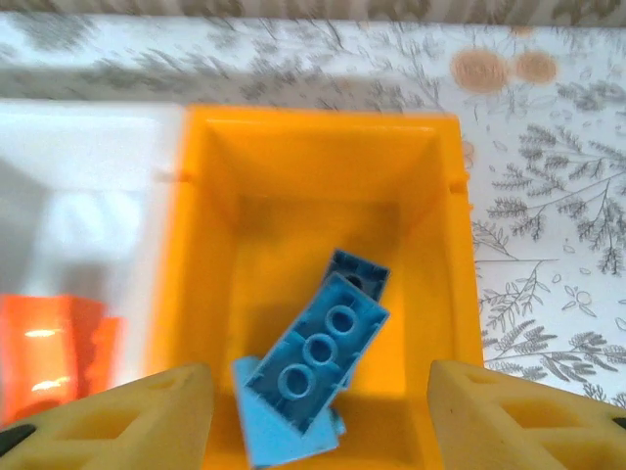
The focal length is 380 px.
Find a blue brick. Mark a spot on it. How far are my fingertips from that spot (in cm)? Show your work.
Where the fingertips would meet: pixel (320, 380), depth ≈ 9.3 cm
Blue brick: pixel (307, 366), depth ≈ 15.7 cm
Forward = object depth − fingertip depth = 15.7 − 9.3 = 6.4 cm
Right of the fingertips ≈ -0.5 cm
Down from the fingertips ≈ 1.9 cm
Straight-line distance = √(forward² + right² + down²) = √(6.4² + (-0.5)² + 1.9²) = 6.7 cm
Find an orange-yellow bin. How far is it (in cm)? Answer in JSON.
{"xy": [281, 186], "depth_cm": 21.6}
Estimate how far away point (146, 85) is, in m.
0.264
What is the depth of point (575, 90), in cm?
26.2
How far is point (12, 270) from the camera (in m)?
0.212
